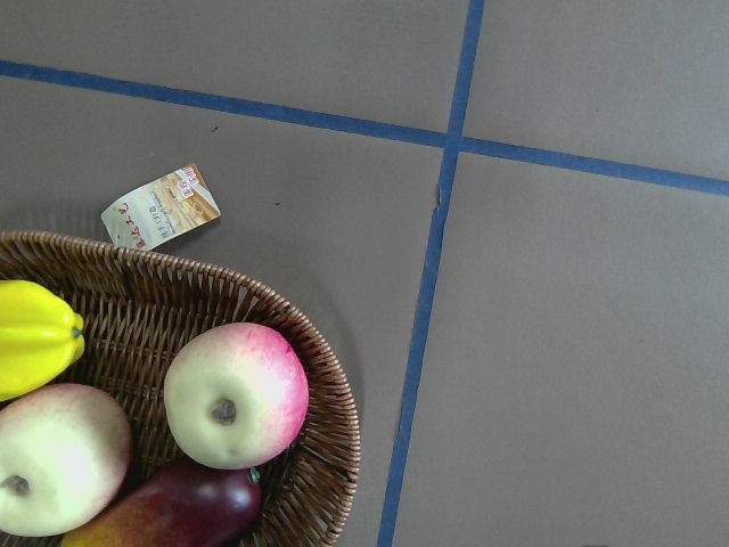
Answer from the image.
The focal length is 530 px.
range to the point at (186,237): 35.0 centimeters
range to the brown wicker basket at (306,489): 33.9 centimeters
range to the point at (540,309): 35.7 centimeters
